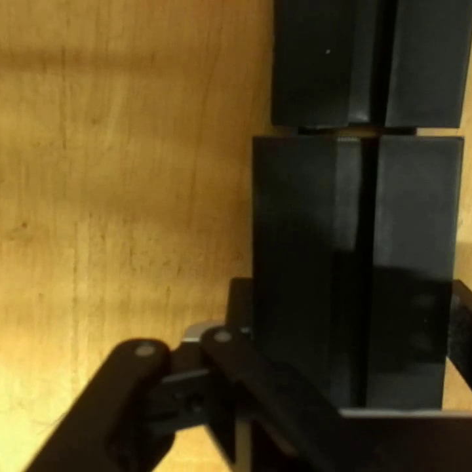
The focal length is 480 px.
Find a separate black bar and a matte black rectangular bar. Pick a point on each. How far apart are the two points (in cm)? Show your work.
Separate black bar: at (435, 21), depth ≈ 13.3 cm
Matte black rectangular bar: at (417, 189), depth ≈ 13.8 cm
Gap in the image plane ≈ 4.6 cm
Depth gap = 13.8 - 13.3 = 0.5 cm
Total distance = sqrt(gap in the image plane^2 + depth gap^2) = sqrt(4.6^2 + 0.5^2) = 4.6 cm
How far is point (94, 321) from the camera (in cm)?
19.4
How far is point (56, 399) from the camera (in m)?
0.204
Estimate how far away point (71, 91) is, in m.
0.169
